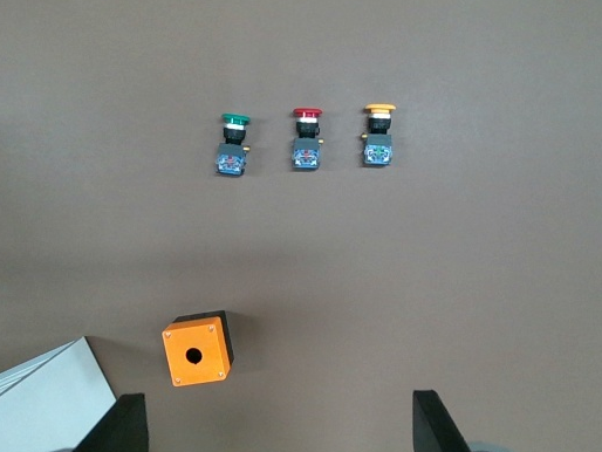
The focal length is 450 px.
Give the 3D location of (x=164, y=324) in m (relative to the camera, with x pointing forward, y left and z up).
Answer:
(0.653, 0.197, -0.143)

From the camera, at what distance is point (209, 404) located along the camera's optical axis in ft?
2.183

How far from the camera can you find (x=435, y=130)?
1.987 ft

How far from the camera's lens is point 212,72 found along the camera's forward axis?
60.9cm

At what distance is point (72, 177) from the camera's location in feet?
2.082

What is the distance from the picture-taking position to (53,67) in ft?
2.027

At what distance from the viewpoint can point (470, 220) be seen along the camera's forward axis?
2.025 ft

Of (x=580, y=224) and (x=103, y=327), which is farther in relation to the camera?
(x=103, y=327)

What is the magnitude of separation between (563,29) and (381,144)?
28.2 centimetres

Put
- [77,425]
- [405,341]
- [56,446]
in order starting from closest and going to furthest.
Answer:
[56,446]
[77,425]
[405,341]

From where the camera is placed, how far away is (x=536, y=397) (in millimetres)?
642

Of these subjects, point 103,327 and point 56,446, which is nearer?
point 56,446

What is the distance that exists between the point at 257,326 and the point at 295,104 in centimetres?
31.3

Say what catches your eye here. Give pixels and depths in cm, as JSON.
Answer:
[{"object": "orange box", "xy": [196, 349], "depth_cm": 60.2}, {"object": "yellow button", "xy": [376, 134], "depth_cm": 59.3}]

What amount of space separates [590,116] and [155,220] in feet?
1.991

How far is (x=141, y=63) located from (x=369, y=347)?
501 millimetres

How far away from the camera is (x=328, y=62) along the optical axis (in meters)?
0.602

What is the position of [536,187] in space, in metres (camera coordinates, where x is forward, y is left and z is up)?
(0.608, -0.321, 0.052)
